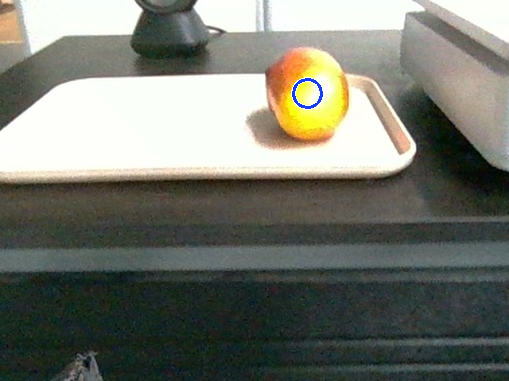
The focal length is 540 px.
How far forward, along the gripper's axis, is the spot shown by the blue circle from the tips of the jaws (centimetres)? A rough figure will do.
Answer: 31 cm
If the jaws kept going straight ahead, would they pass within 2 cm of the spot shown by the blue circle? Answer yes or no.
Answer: No
